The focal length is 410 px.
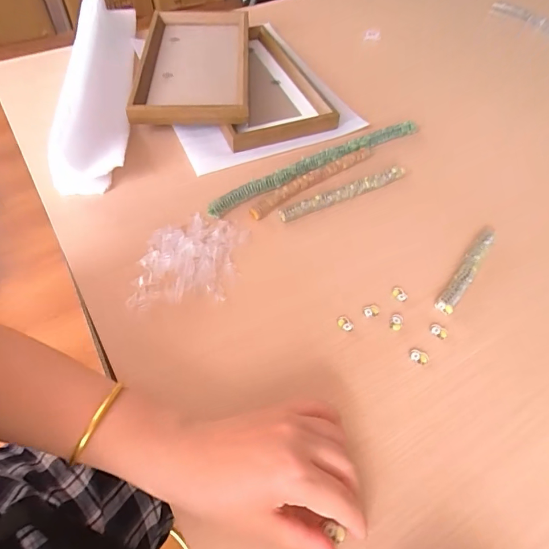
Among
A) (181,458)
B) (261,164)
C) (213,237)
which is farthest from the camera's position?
(261,164)

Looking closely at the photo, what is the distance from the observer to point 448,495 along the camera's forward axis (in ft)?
0.987

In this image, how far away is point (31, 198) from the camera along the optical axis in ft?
4.486

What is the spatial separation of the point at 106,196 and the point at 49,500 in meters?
0.331

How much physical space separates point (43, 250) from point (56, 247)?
1.89 inches

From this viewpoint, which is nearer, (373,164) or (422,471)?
(422,471)

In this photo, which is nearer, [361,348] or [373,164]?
[361,348]

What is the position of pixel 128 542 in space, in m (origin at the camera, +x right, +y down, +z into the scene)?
(-0.161, 0.295, 0.449)

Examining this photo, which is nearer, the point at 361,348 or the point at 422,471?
the point at 422,471

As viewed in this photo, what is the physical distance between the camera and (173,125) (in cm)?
50.3

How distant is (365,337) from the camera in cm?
36.8

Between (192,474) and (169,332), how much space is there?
139 mm

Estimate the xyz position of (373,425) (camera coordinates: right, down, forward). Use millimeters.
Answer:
(79, 120, 325)

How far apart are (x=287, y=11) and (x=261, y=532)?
2.715 feet

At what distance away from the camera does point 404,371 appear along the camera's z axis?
352mm

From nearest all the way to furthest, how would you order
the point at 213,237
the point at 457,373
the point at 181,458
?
the point at 181,458, the point at 457,373, the point at 213,237

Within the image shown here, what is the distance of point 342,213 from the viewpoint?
45.5 cm

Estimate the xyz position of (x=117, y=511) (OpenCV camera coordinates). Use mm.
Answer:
(-174, 263, 453)

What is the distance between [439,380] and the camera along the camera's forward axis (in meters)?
0.350

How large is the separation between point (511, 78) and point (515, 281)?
575 mm

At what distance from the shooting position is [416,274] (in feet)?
1.358

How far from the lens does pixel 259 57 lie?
0.619 metres

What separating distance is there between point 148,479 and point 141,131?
40.4cm
